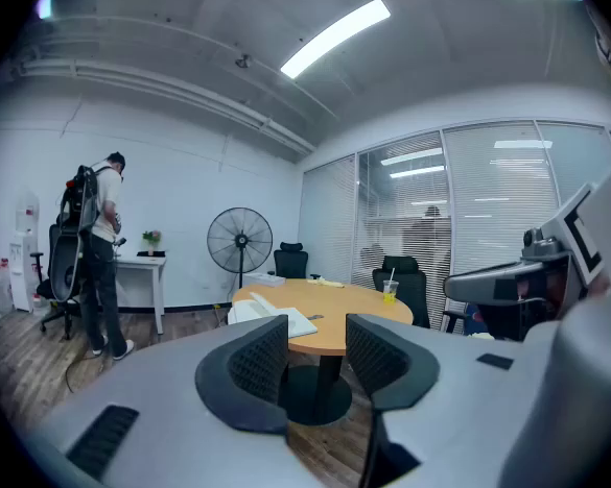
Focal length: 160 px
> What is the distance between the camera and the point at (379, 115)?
1.62 metres
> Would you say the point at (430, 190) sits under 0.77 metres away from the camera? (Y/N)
N
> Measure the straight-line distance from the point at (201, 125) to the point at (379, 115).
2.54 metres
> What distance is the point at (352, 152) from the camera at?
1.93 metres
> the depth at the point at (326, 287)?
1.17 metres
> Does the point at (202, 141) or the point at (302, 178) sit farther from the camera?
the point at (302, 178)
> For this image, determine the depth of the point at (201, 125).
1.73 metres
